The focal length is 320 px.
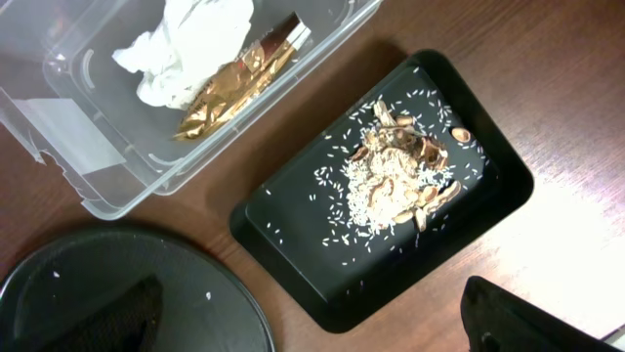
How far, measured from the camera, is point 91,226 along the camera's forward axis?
0.382m

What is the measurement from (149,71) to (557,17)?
1.341 ft

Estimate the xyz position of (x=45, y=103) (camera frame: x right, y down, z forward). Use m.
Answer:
(-0.245, -0.067, 0.291)

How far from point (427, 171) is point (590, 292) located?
254 mm

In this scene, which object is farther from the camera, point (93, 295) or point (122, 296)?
point (93, 295)

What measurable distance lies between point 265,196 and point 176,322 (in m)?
0.207

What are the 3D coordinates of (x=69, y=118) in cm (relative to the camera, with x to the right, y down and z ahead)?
(-23.3, -5.5, 30.4)

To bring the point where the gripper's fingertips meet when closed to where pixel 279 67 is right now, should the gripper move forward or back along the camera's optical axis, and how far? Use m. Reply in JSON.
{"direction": "forward", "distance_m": 0.213}

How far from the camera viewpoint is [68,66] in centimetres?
33.9

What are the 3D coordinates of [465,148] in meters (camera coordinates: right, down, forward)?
(0.168, -0.029, 0.341)

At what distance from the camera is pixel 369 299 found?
1.201 ft

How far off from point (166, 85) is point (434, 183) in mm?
296

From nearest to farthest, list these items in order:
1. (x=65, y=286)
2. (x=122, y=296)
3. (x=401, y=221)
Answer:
(x=122, y=296) < (x=401, y=221) < (x=65, y=286)

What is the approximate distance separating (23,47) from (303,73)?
0.857 ft

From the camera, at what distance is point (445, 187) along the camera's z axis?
0.350 m

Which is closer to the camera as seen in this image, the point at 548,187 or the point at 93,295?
the point at 548,187

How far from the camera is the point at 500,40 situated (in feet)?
1.057

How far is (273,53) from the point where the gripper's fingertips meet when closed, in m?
0.254

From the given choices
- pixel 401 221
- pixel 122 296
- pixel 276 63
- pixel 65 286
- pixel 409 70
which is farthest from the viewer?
pixel 65 286

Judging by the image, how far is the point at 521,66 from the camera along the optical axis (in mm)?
326

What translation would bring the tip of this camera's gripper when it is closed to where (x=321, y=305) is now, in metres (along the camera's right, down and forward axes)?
(0.015, 0.122, 0.287)

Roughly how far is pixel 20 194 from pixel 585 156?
65.1 centimetres

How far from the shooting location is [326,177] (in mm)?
356

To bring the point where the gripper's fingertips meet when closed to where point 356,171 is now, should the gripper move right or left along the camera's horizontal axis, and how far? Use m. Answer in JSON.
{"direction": "right", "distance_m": 0.052}

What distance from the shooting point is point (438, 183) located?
349mm

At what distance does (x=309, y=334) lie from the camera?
1.318ft

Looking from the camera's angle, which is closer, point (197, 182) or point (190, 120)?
point (190, 120)
